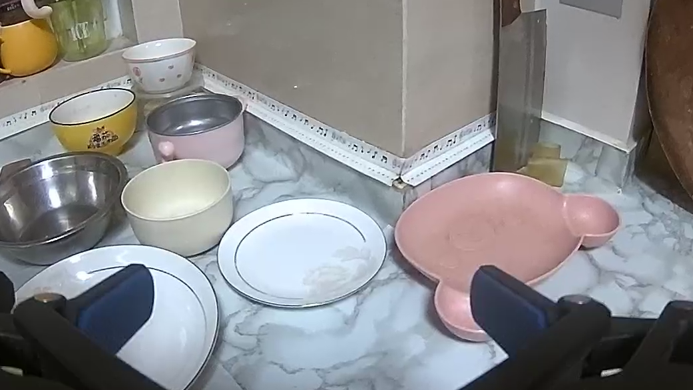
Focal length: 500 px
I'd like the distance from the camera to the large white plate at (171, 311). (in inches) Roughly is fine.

15 in

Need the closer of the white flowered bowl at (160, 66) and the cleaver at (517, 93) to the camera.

the cleaver

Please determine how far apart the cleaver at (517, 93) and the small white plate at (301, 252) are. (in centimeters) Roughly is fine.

30 cm

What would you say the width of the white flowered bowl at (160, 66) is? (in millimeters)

95 mm

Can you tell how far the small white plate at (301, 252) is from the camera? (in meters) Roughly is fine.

0.47 m

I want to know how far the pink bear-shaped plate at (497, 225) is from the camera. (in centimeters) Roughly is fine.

48 cm

